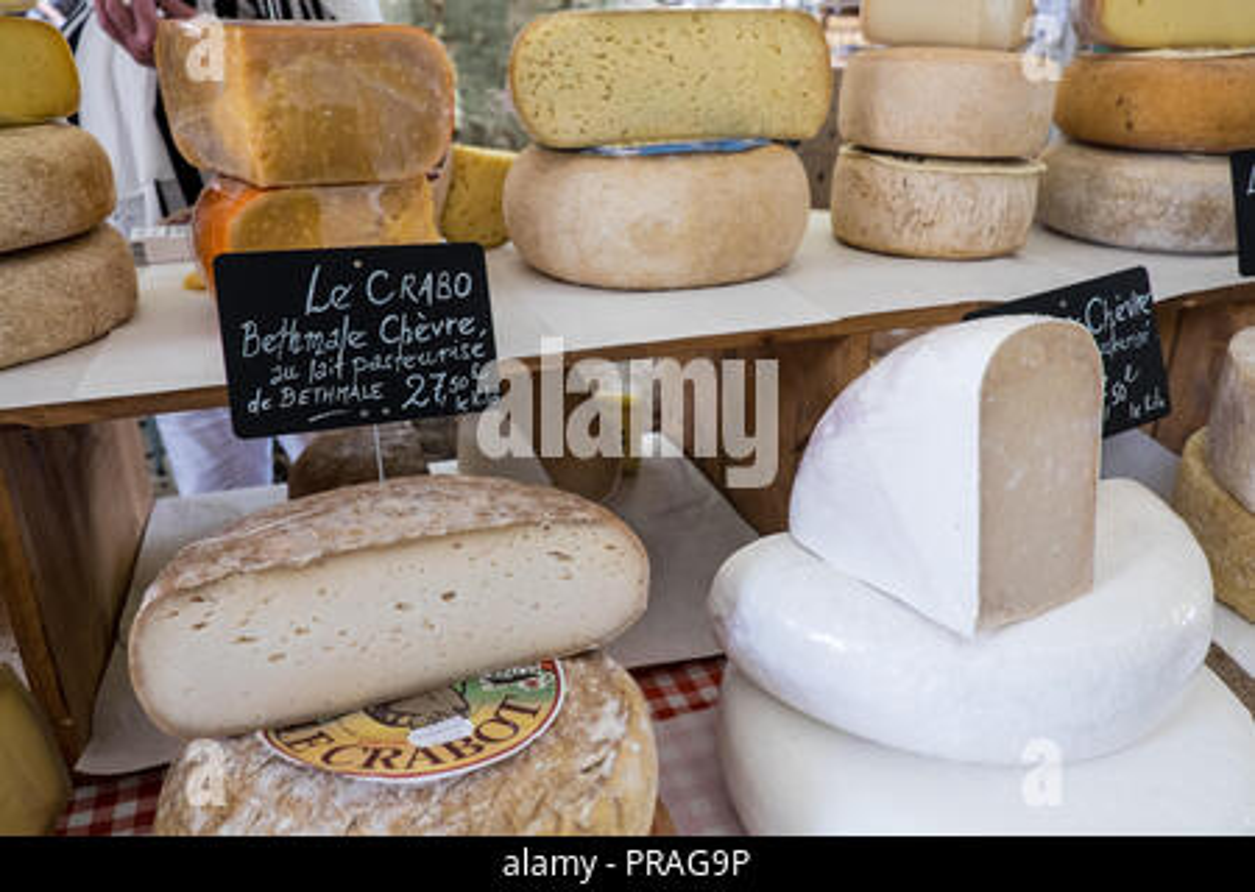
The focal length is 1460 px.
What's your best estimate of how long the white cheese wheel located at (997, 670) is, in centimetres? 28 centimeters end to end.
